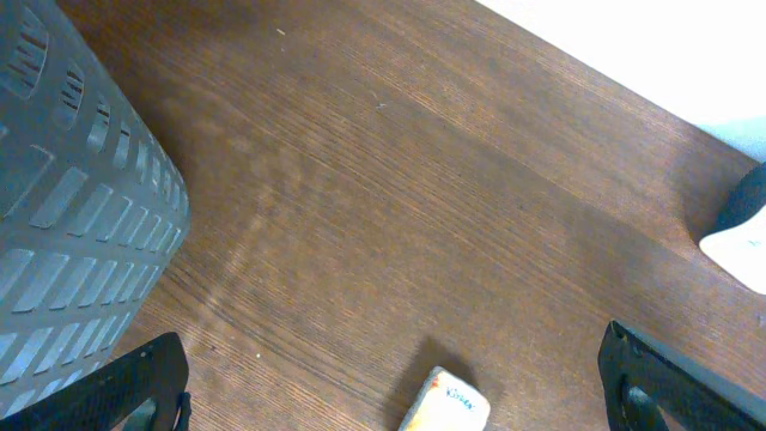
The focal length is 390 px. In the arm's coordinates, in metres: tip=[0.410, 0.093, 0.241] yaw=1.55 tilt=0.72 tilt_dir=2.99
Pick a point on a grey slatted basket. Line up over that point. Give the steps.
Grey slatted basket: pixel (93, 201)
Going straight down, the gripper lands at: (348, 326)
Offset right in the image ≈ -0.126 m
Offset up in the image ≈ 0.058 m
Image right, in the arm's axes = (cos(yaw), sin(yaw)) = (cos(1.55), sin(1.55)) = (0.021, 1.000)
Image up, in the arm's axes = (-sin(yaw), cos(yaw)) = (-1.000, 0.021)
Move = offset right × image right + offset up × image up = -0.126 × (0.021, 1.000) + 0.058 × (-1.000, 0.021) = (-0.061, -0.125) m
Goal = tip + move = (0.410, 0.093) + (-0.061, -0.125) = (0.349, -0.032) m
Distance to move = √((-0.061)² + (-0.125)²) = 0.139 m
Lined up before the move (within 0.02 m)? 0.139 ≥ 0.02, so no
